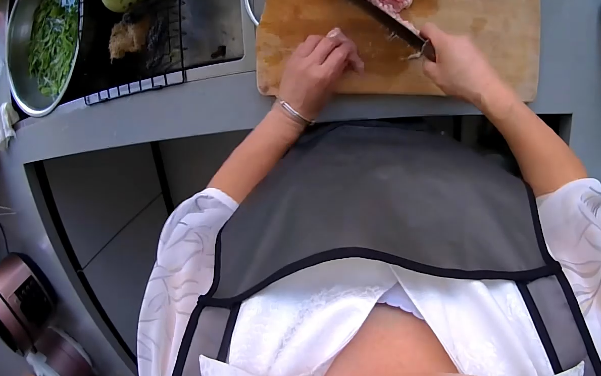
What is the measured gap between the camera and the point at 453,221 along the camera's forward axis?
7.73 inches

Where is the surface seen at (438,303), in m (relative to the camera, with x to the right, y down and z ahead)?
(0.081, 0.073, 0.166)

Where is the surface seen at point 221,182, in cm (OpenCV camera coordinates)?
(-9.6, -0.6, 36.9)

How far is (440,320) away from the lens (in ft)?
0.517

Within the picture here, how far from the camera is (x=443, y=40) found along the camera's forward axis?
0.295 m

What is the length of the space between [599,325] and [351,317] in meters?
0.185

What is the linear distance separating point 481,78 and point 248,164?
0.283 meters

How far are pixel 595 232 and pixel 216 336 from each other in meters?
0.299

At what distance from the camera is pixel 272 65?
0.424 meters

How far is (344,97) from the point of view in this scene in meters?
0.447

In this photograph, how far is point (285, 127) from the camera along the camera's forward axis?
38.3 centimetres

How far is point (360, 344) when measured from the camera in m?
0.169

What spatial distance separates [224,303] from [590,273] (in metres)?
0.283

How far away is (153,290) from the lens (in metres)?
0.231

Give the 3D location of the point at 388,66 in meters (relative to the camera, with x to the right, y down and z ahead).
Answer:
(0.122, -0.173, 0.404)

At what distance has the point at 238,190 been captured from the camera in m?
0.364

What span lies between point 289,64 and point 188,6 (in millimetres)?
469
